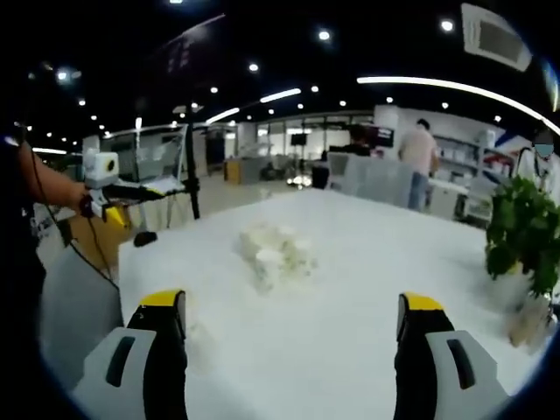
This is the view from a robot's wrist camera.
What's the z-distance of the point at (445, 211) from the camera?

185.2 cm.

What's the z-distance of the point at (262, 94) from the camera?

432.2 cm.

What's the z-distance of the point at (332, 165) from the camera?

216.4 cm.

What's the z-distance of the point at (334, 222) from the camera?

69.8 cm.

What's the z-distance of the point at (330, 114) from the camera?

535.8 cm.

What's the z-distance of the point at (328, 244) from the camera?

53.4 cm.

